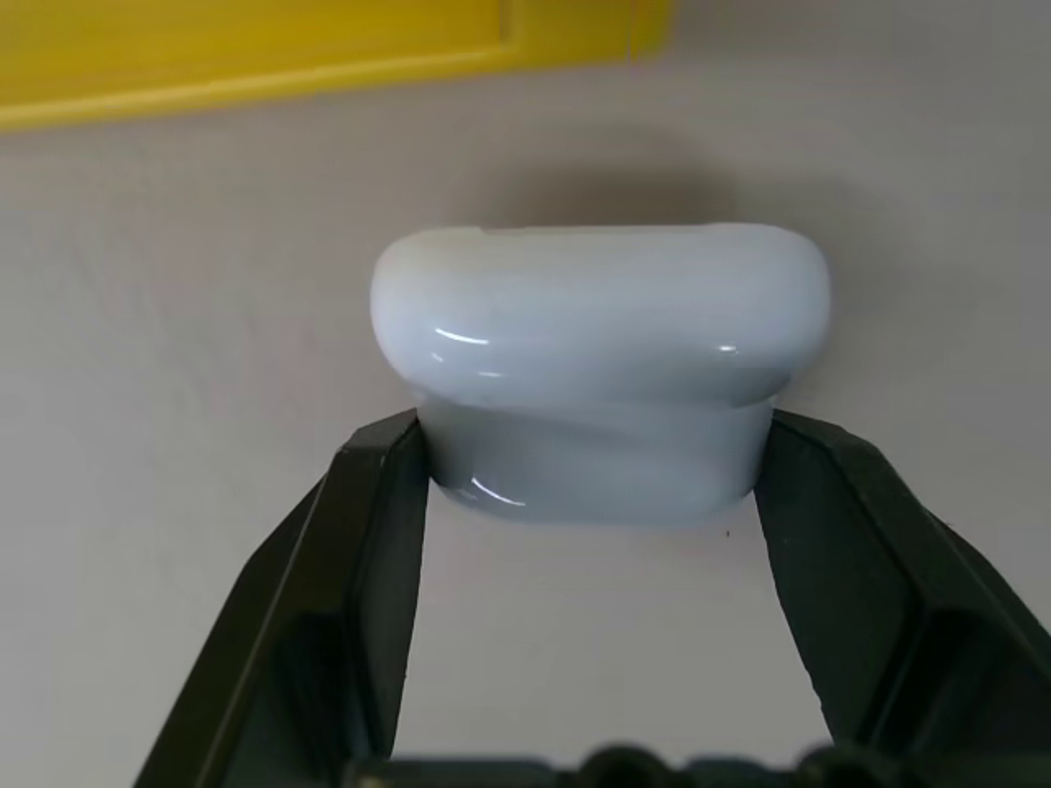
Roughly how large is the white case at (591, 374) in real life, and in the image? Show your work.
Physical size ≈ 4.7 cm
Edges: (400, 377), (796, 372)
Apparent size = sqrt((796 - 400)^2 + (377 - 372)^2) = 396 px
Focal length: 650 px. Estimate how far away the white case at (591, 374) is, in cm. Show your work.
Distance from the camera = focal length * physical size / apparent size = 650 * 4.7 / 396 = 7.7 cm
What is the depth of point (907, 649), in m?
0.06
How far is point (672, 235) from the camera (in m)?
0.08
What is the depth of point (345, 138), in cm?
9.1
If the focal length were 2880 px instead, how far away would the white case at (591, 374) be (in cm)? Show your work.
Distance from the camera = focal length * physical size / apparent size = 2880 * 4.7 / 396 = 34.2 cm
